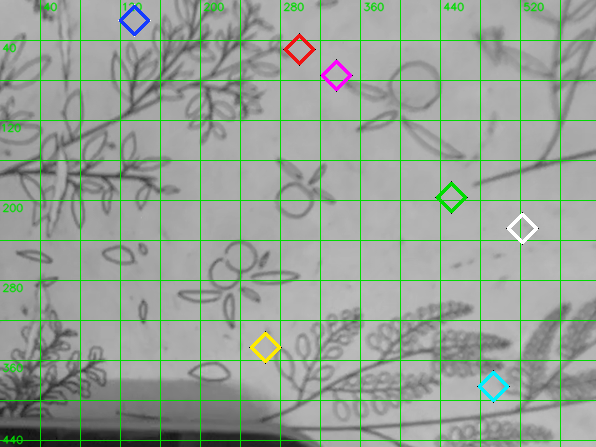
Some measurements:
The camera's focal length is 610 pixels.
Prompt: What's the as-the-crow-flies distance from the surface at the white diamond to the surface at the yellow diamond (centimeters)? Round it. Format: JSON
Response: {"value_cm": 5}

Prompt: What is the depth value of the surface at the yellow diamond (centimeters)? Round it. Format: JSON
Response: {"value_cm": 10}

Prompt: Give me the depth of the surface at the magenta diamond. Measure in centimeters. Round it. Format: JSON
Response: {"value_cm": 12}

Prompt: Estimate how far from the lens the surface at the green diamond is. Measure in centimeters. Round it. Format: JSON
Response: {"value_cm": 12}

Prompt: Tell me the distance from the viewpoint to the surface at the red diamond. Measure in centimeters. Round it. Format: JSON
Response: {"value_cm": 12}

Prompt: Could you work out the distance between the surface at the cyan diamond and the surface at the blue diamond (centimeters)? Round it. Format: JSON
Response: {"value_cm": 8}

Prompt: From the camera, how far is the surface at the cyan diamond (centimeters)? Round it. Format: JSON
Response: {"value_cm": 11}

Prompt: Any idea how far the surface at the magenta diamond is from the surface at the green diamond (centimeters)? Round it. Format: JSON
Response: {"value_cm": 3}

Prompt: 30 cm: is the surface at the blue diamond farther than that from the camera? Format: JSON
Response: {"value": false}

